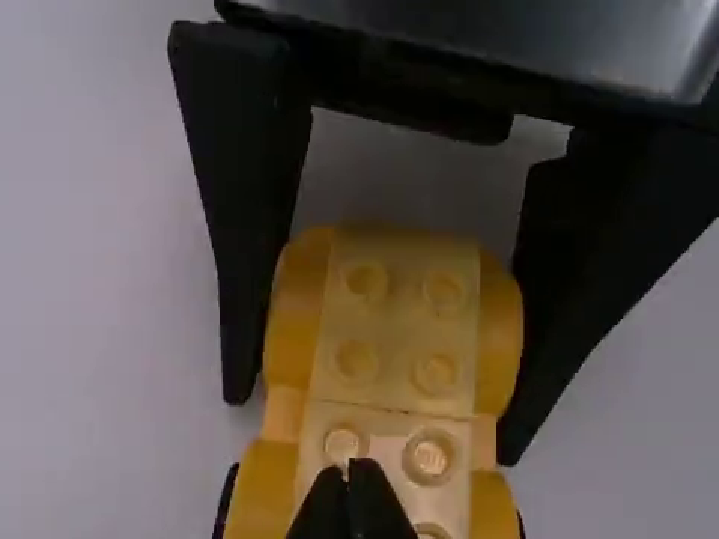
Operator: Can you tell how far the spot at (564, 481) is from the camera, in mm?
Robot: 139
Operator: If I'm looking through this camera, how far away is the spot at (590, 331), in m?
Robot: 0.110
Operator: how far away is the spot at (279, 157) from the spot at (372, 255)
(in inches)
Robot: 1.0
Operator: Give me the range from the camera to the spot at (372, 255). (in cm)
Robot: 11.3
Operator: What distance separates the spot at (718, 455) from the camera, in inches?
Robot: 5.7
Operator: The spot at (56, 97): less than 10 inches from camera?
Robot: yes
